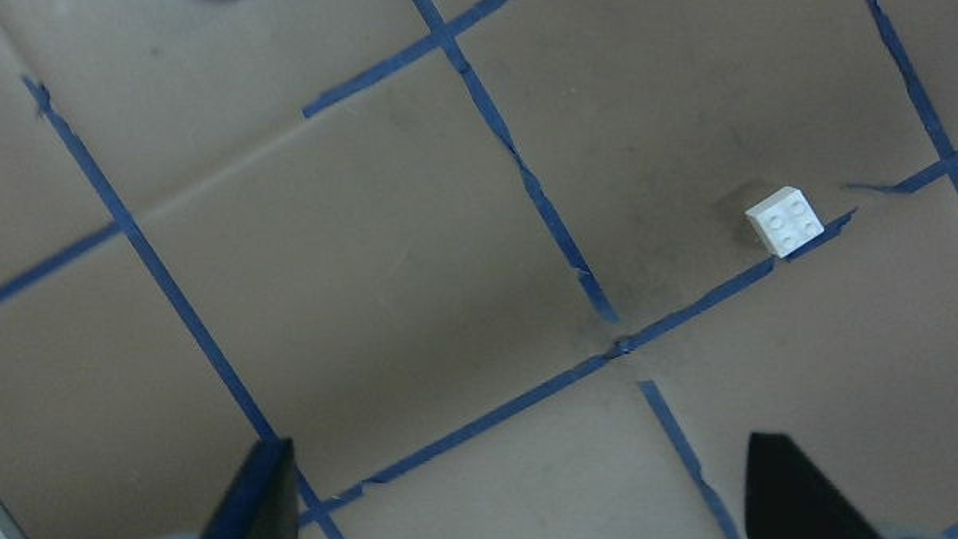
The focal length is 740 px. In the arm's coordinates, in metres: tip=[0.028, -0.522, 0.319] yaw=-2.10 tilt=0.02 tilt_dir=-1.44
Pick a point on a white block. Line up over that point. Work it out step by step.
White block: at (783, 219)
Where the gripper would land: (477, 232)
Offset right in the image ≈ 0.189 m
Offset up in the image ≈ 0.009 m
Image right, in the arm's axes = (cos(yaw), sin(yaw)) = (cos(-2.10), sin(-2.10)) = (-0.505, -0.863)
Image up, in the arm's axes = (-sin(yaw), cos(yaw)) = (0.863, -0.505)
Move = offset right × image right + offset up × image up = 0.189 × (-0.505, -0.863) + 0.009 × (0.863, -0.505) = (-0.088, -0.168) m
New position = tip + move = (0.028, -0.522) + (-0.088, -0.168) = (-0.060, -0.690) m
Distance to move = √((-0.088)² + (-0.168)²) = 0.190 m
Lined up already (within 0.02 m)? 0.190 ≥ 0.02, so no
